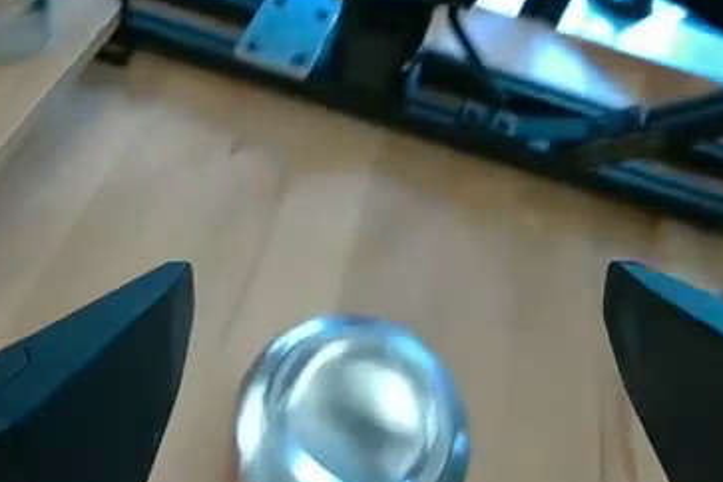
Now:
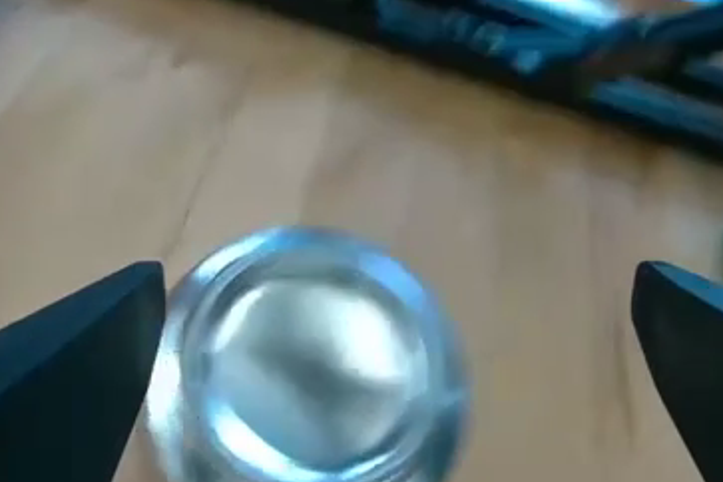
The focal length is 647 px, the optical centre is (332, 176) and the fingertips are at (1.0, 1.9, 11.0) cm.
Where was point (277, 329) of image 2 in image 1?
[333, 393]
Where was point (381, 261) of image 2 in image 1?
[406, 341]
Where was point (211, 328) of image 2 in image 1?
[286, 391]
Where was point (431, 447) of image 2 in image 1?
[445, 479]
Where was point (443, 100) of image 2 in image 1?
[465, 179]
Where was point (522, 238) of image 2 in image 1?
[534, 303]
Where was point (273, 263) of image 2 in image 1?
[330, 344]
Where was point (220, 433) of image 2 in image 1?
[293, 465]
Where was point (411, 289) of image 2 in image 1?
[430, 362]
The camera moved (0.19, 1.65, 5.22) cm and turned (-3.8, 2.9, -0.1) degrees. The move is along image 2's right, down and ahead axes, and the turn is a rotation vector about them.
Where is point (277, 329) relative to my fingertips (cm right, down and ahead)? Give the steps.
Match in image 1: (333, 393)
Lens distortion: small
With the camera's turn undone = (333, 393) rotated by (3.8, -2.9, 0.1) degrees = (300, 346)
Disparity in x = 300 - 277 = 23 px
Pixels from centre = 300 - 332 = -32 px
Depth = (focal length * move right - pixels from centre * move ahead) / disparity = (647 * 0.19 - (-32) * 5.22) / 23 = (122.93 - (-167.04)) / 23 = 289.97 / 23 = 12.6 cm
Right of the camera = (x - centre x) * depth / focal length = (277 - 332) * 12.6 / 647 = -1.1 cm
Down from the camera = (y - centre y) * depth / focal length = (329 - 176) * 12.6 / 647 = 3.0 cm
From the fingertips = (right, down, depth) - fingertips = (-1.1, 3.0, 12.6) - (1.0, 1.9, 11.0) = (-2.1, 1.1, 1.6) cm
Between the fingers? maybe
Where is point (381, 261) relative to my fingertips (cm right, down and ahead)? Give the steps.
Match in image 1: (406, 341)
Lens distortion: small
With the camera's turn undone = (406, 341) rotated by (3.8, -2.9, 0.1) degrees = (372, 295)
Disparity in y = 295 - 261 = 34 px
Pixels from centre = 295 - 176 = 119 px
Depth = (focal length * move down - pixels from centre * move ahead) / disparity = (647 * 1.65 - 119 * 5.22) / 34 = (1067.55 - 621.18) / 34 = 446.37 / 34 = 13.1 cm
Right of the camera = (x - centre x) * depth / focal length = (381 - 332) * 13.1 / 647 = 1.0 cm
Down from the camera = (y - centre y) * depth / focal length = (261 - 176) * 13.1 / 647 = 1.7 cm
From the fingertips = (right, down, depth) - fingertips = (1.0, 1.7, 13.1) - (1.0, 1.9, 11.0) = (0.0, -0.2, 2.1) cm
Between the fingers? no
